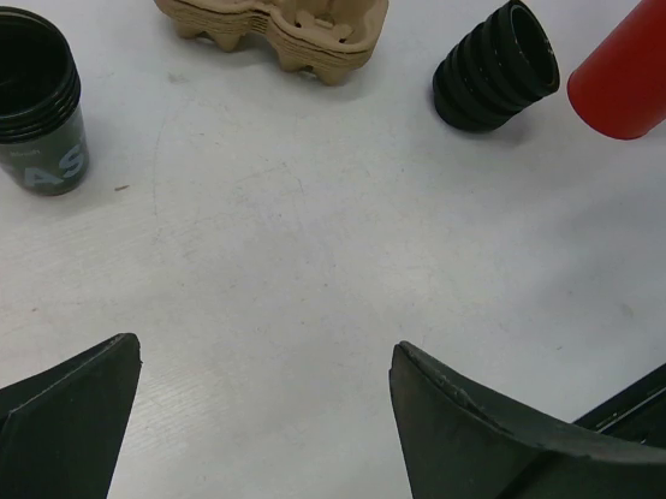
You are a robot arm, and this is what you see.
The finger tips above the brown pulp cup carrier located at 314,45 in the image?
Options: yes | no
no
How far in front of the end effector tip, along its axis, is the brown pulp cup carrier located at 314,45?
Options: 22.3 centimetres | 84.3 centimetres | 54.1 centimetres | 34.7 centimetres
34.7 centimetres
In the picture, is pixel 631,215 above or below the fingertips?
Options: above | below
above
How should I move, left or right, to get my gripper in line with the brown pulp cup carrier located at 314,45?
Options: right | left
right
